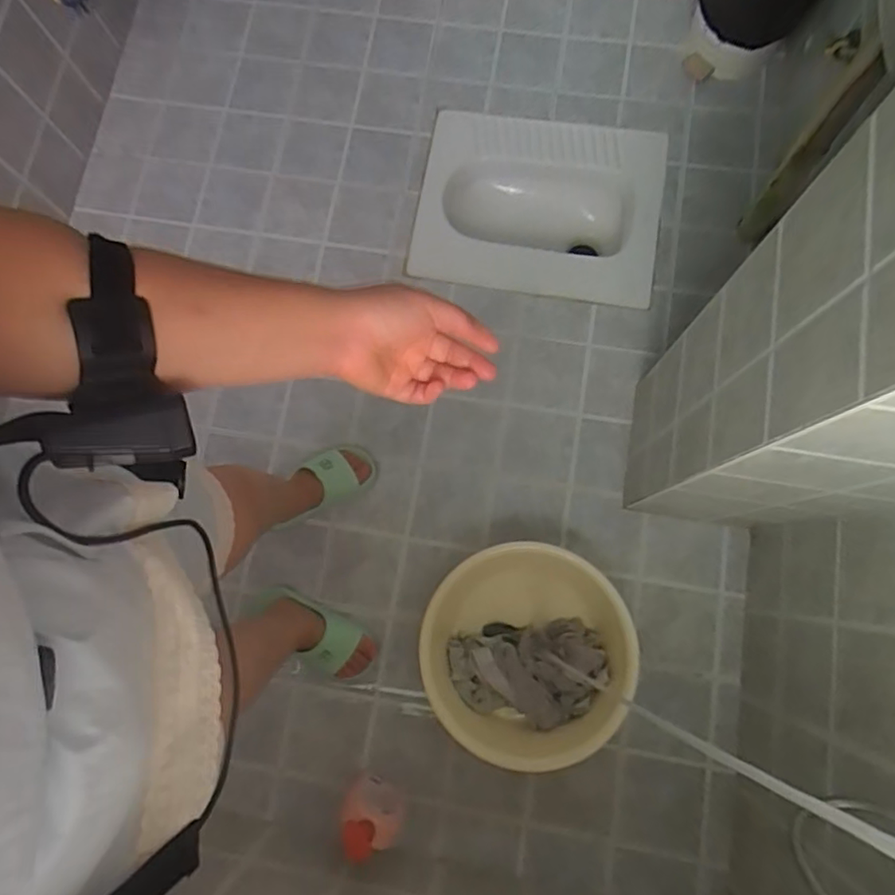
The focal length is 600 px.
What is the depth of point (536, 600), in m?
0.976
